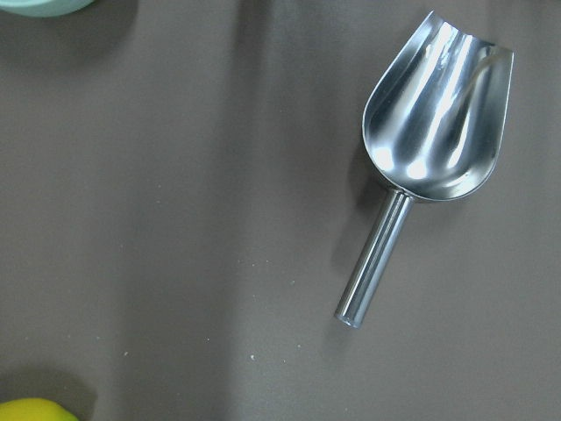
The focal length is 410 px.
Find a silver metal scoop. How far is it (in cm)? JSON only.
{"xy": [433, 118], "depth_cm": 29.0}
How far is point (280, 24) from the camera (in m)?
0.315
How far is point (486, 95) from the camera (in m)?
0.291
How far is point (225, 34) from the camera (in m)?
0.314
